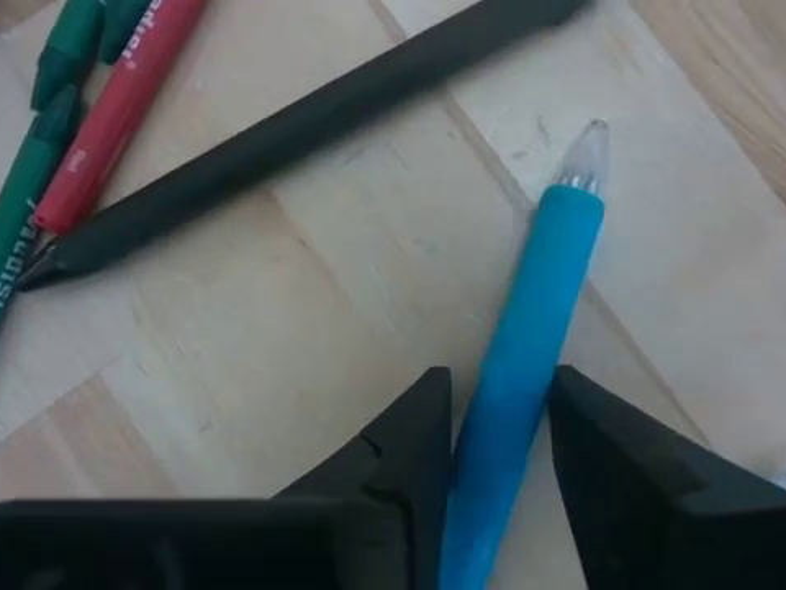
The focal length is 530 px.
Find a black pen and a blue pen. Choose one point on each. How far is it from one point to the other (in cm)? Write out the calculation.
Black pen: pixel (302, 138), depth ≈ 9.8 cm
Blue pen: pixel (521, 351), depth ≈ 9.3 cm
Offset in the image plane ≈ 5.6 cm
Depth offset = 9.8 − 9.3 = 0.5 cm
Total distance = √(offset in the image plane² + depth offset²) = √(5.6² + 0.5²) = 5.6 cm
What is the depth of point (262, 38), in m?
0.099
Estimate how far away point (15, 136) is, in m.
0.098
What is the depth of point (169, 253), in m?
0.097
